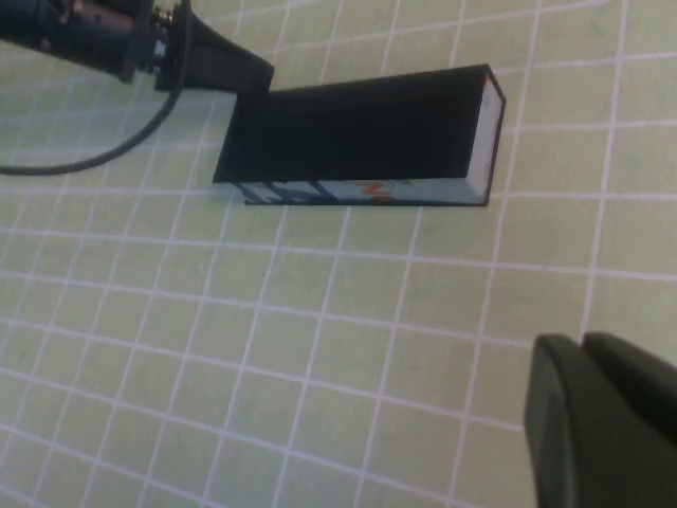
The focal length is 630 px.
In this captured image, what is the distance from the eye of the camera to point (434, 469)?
31.1 cm

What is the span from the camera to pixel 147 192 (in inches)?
18.77

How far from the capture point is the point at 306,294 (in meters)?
0.378

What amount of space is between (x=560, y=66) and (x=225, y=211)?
224 mm

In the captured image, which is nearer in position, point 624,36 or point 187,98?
point 624,36

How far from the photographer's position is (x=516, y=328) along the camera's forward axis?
313 millimetres

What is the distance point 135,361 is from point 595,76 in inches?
12.85

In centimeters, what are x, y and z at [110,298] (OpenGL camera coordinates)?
(-15.7, -2.7, -45.8)

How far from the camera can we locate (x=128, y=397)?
1.374 feet

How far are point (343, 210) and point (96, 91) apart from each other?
0.290 metres

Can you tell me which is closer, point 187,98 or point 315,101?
point 315,101

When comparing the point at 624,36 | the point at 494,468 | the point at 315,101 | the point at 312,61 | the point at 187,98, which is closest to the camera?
the point at 494,468

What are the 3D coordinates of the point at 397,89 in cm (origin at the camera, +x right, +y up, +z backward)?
(3.7, 9.4, -35.0)

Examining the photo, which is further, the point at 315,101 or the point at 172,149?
the point at 172,149

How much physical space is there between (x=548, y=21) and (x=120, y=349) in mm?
339

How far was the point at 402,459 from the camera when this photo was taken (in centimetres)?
31.9

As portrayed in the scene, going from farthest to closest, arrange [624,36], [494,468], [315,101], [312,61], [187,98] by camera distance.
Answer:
[187,98]
[312,61]
[315,101]
[624,36]
[494,468]

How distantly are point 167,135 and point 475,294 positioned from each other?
27.8 centimetres

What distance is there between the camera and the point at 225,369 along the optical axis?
38.9cm

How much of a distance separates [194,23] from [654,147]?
26.5 cm

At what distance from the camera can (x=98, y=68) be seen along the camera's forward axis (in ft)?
1.251

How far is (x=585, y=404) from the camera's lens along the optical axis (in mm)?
86

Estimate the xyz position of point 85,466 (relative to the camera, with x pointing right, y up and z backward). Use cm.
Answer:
(-15.9, -13.4, -41.8)
